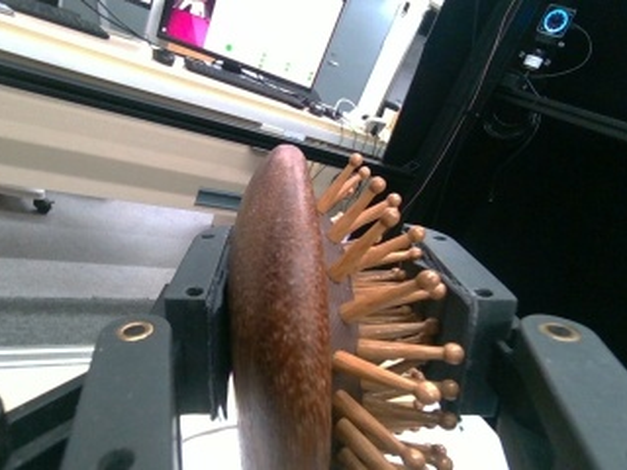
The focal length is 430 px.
1. Compute the depth of the monitor at 253,34 in camera coordinates. Round it.
150 centimeters
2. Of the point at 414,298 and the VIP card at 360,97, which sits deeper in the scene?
This photo doesn't show any VIP card.
